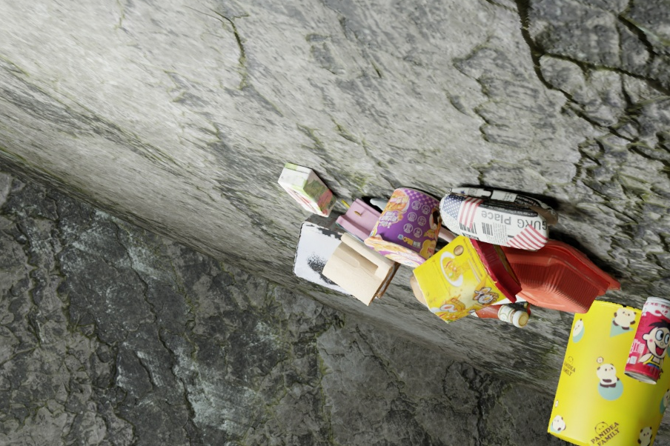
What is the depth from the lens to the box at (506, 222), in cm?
90.1
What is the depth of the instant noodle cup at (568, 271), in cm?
107.1
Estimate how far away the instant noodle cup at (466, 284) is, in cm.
99.3
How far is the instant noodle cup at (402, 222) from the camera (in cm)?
104.6
